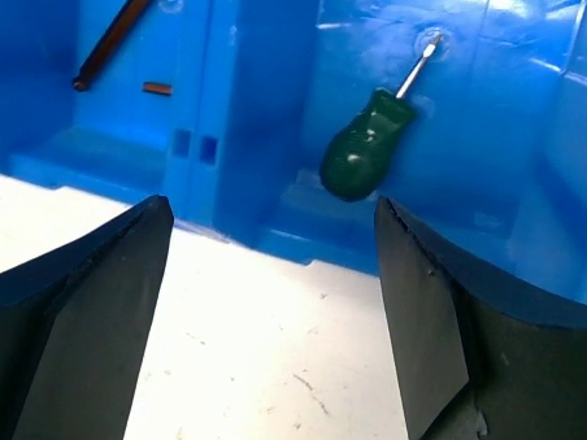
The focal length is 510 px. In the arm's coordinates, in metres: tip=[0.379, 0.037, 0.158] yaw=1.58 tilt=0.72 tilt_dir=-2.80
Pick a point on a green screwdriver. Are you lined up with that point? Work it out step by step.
Green screwdriver: at (365, 147)
Going straight down, the gripper lands at: (344, 139)
Gap right in the image ≈ 0.010 m
Gap up in the image ≈ -0.004 m
Image right, in the arm's axes = (cos(yaw), sin(yaw)) = (cos(1.58), sin(1.58)) = (-0.009, 1.000)
Image up, in the arm's axes = (-sin(yaw), cos(yaw)) = (-1.000, -0.009)
Move = gap right · image right + gap up · image up = 0.010 · (-0.009, 1.000) + (-0.004) · (-1.000, -0.009) = (0.004, 0.010) m
Target = tip + move = (0.379, 0.037) + (0.004, 0.010) = (0.383, 0.047) m
Distance to move = √(0.004² + 0.010²) = 0.011 m
Lined up (within 0.02 m)? 0.011 < 0.02, so yes
